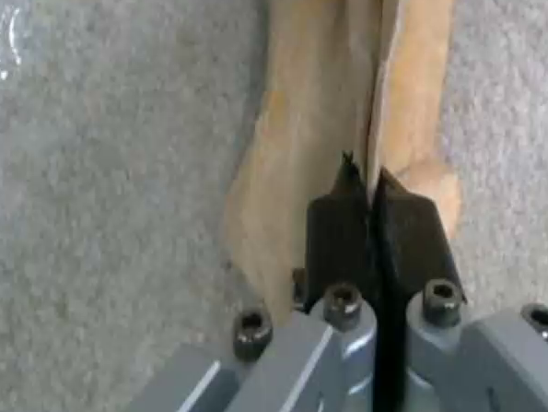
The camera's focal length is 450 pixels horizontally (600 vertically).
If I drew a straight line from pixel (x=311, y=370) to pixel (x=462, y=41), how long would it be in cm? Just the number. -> 14.2
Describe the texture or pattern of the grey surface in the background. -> It has a fine, mottled speckle of lighter and darker grey.
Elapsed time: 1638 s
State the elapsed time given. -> 1638 s
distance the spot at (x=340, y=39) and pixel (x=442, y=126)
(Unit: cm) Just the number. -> 5.4
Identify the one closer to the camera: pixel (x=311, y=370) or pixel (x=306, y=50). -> pixel (x=311, y=370)
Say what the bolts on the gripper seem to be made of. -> Dark metal
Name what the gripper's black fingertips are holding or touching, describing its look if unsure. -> A tan, paper-like item
